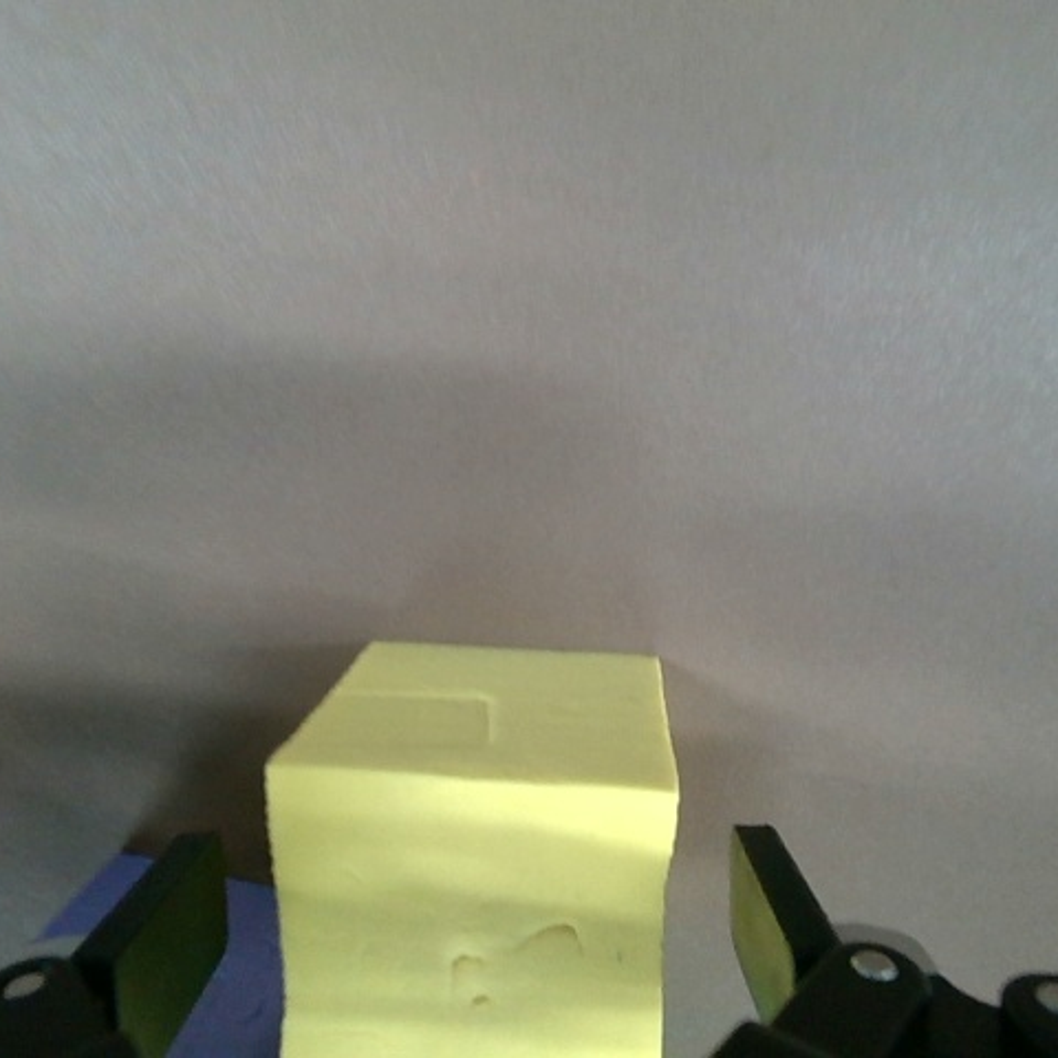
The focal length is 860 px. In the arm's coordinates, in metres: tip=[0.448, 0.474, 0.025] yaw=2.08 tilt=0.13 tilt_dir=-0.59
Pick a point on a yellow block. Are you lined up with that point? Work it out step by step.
Yellow block: at (474, 882)
Where the gripper would land: (478, 842)
Gap right in the picture ≈ 0.007 m
Gap up in the picture ≈ 0.016 m, after correcting for the viewing angle (in raw pixels, the point is below the landing spot)
Picture right, in the arm's axes = (cos(yaw), sin(yaw)) = (cos(2.08), sin(2.08)) = (-0.487, 0.873)
Picture up, in the arm's axes = (-sin(yaw), cos(yaw)) = (-0.873, -0.487)
Move = gap right · picture right + gap up · picture up = 0.007 · (-0.487, 0.873) + 0.016 · (-0.873, -0.487) = (-0.017, -0.002) m
Goal = tip + move = (0.448, 0.474) + (-0.017, -0.002) = (0.431, 0.472) m
Distance to move = √((-0.017)² + (-0.002)²) = 0.017 m
Lined up (within 0.02 m)? 0.017 < 0.02, so yes
